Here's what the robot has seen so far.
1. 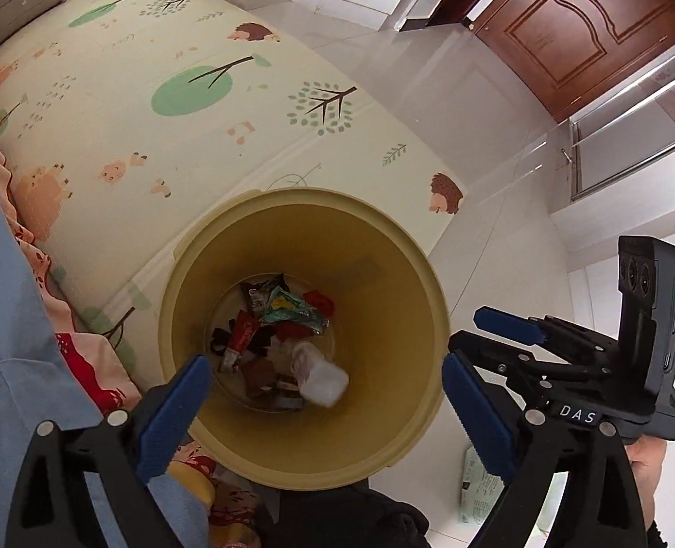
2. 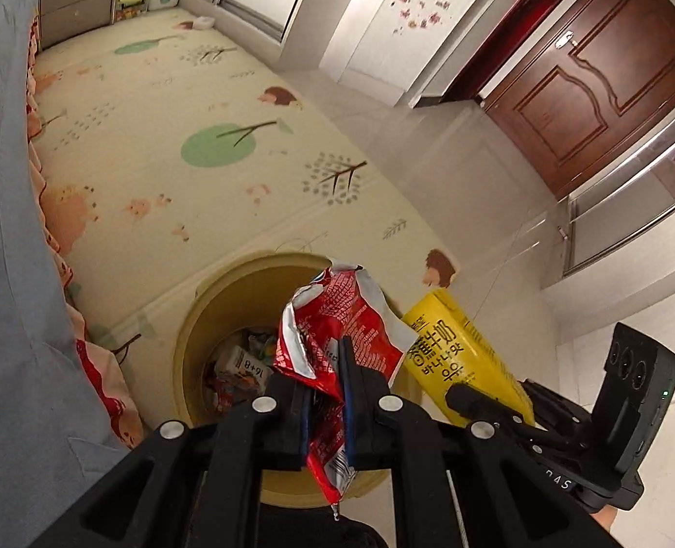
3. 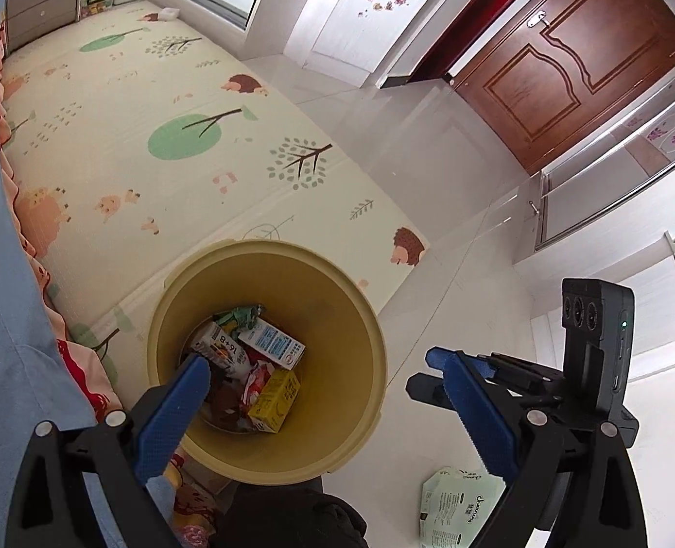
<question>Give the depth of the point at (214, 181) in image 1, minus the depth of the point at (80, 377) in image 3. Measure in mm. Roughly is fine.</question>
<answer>281</answer>
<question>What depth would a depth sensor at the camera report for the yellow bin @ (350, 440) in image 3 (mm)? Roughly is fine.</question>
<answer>318</answer>
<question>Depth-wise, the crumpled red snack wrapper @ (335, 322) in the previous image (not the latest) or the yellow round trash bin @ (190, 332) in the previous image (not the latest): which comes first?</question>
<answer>crumpled red snack wrapper</answer>
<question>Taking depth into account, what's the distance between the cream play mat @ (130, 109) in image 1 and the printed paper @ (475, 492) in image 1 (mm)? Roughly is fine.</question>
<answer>1225</answer>
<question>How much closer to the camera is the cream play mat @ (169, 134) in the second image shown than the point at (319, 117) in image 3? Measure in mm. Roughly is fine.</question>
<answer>293</answer>
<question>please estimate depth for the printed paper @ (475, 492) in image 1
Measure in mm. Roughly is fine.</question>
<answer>534</answer>
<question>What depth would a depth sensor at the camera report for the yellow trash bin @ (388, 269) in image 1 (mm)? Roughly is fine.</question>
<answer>355</answer>
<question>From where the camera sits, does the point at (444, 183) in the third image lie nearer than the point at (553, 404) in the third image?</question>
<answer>No.</answer>
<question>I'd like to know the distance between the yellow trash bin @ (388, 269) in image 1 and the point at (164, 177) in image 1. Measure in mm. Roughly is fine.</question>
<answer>452</answer>
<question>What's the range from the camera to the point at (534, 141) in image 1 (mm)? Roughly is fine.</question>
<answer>1184</answer>
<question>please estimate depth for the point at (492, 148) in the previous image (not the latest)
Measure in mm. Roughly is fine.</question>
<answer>1505</answer>
